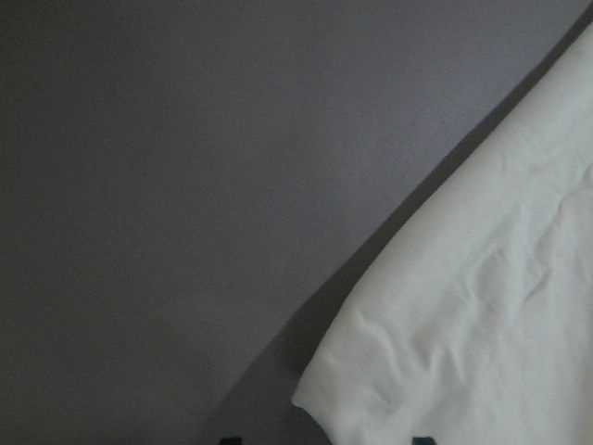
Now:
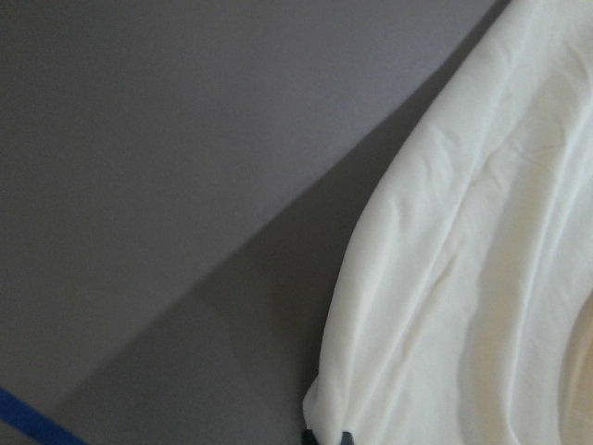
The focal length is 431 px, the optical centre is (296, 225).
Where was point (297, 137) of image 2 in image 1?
[371, 193]
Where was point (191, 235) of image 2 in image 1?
[251, 308]
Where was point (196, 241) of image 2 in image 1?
[257, 315]
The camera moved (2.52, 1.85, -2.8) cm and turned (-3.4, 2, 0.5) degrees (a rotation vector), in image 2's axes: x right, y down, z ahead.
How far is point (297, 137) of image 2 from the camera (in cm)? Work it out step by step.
In image 1: (371, 193)
Lens distortion: small
Corrected for the turn = (371, 193) rotated by (3.4, -2, -0.5) degrees = (356, 167)
Parallax in x = 356 − 297 = 59 px
Pixels from centre = 356 − 296 = 60 px
Depth = (focal length × move right − pixels from centre × move ahead) / parallax = (431 × 2.52 − 60 × (-2.8)) / 59 = (1086.12 − (-168)) / 59 = 1254.12 / 59 = 21.3 cm
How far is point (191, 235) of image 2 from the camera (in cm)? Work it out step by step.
In image 1: (251, 308)
Lens distortion: small
Corrected for the turn = (251, 308) rotated by (3.4, -2, -0.5) degrees = (237, 282)
Parallax in y = 282 − 235 = 47 px
Pixels from centre = 282 − 225 = 57 px
Depth = (focal length × move down − pixels from centre × move ahead) / parallax = (431 × 1.85 − 57 × (-2.8)) / 47 = (797.35 − (-159.6)) / 47 = 956.95 / 47 = 20.4 cm
